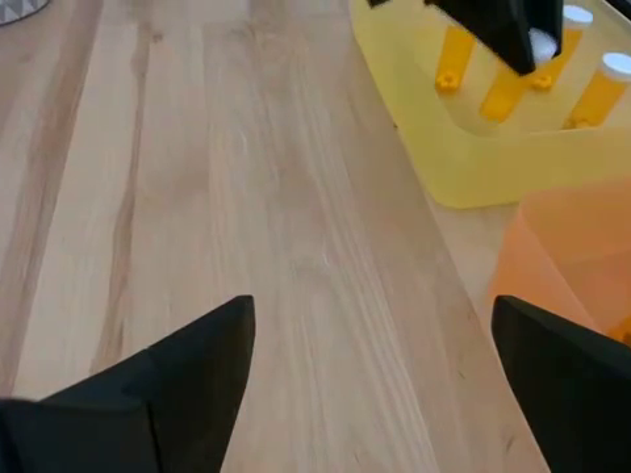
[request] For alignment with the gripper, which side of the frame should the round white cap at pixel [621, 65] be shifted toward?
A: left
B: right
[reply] A
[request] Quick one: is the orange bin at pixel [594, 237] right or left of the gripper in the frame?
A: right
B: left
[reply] A
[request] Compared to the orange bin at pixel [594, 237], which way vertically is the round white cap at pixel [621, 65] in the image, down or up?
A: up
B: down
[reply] A
